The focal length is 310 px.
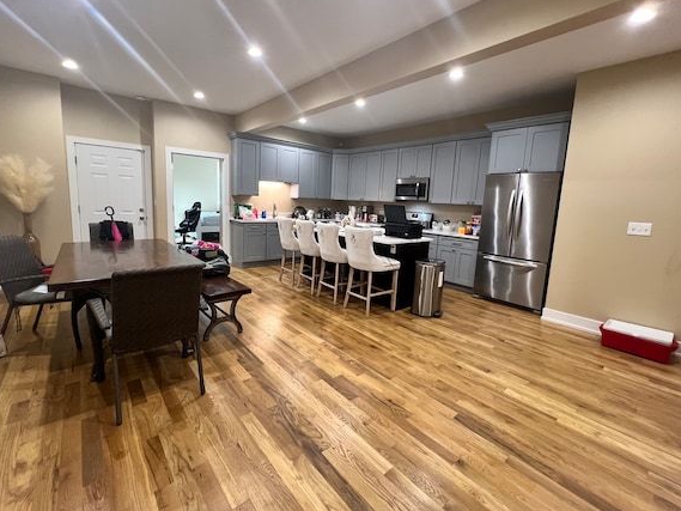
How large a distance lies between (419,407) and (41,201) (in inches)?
209

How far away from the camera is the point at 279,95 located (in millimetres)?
4453

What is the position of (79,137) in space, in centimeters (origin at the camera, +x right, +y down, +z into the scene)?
(-382, -174, 449)

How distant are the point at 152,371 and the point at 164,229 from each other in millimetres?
3557

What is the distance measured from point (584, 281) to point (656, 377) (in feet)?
3.62

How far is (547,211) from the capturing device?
371 cm

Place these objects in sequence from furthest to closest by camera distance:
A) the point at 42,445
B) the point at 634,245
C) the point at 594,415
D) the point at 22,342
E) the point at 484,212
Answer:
the point at 484,212, the point at 634,245, the point at 22,342, the point at 594,415, the point at 42,445

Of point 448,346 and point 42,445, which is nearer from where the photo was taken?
point 42,445

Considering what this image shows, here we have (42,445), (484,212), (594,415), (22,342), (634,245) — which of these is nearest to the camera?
(42,445)

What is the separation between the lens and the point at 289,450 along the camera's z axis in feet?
5.52

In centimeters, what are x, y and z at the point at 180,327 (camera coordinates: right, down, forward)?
(-100, 44, 197)

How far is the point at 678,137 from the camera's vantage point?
2812mm

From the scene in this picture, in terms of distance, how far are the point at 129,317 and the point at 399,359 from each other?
6.50 ft

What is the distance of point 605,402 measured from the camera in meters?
2.23

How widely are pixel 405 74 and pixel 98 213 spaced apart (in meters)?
4.88

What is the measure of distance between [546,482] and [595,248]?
8.97 feet

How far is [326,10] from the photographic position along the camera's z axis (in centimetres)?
239

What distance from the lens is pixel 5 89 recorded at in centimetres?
371

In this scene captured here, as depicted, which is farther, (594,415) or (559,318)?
(559,318)

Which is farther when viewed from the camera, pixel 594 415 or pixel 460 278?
pixel 460 278

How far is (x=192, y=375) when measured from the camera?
231 centimetres

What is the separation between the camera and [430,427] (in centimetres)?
190

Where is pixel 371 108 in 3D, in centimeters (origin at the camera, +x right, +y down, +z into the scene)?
(48, -232, 482)
